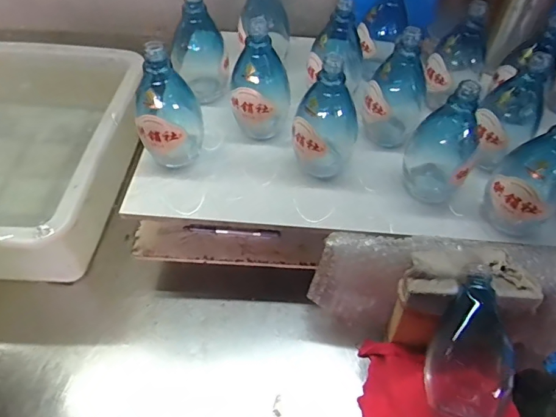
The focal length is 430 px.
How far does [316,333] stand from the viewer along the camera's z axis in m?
0.542

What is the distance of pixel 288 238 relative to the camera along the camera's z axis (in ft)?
1.803

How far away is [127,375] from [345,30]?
48.9cm

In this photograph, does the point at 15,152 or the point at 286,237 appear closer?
the point at 286,237

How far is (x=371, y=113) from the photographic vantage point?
0.531m

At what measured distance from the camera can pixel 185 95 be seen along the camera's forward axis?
499 millimetres

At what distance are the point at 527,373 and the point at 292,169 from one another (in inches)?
14.86

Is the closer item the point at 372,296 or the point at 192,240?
the point at 372,296

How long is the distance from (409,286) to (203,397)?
254 mm

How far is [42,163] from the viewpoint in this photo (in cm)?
67.0

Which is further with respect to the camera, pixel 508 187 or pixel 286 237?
pixel 286 237

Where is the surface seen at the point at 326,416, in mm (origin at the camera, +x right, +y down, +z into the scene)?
(53, 226, 468)

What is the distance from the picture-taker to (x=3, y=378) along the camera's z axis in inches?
19.45

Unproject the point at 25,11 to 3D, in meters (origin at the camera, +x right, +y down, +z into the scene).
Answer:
(-0.417, -0.327, 0.729)

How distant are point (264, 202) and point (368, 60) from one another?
0.853ft

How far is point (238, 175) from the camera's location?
59.3 cm

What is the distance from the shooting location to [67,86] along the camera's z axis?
71.1 centimetres

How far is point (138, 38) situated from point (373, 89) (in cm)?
45.5

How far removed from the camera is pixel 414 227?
1.675 feet

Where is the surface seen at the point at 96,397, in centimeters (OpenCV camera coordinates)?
(-19.8, 20.6, 47.8)

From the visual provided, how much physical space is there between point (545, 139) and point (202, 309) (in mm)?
434

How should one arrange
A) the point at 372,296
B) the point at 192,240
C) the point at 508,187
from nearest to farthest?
1. the point at 508,187
2. the point at 372,296
3. the point at 192,240

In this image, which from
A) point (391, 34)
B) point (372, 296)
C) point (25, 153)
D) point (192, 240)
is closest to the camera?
point (372, 296)
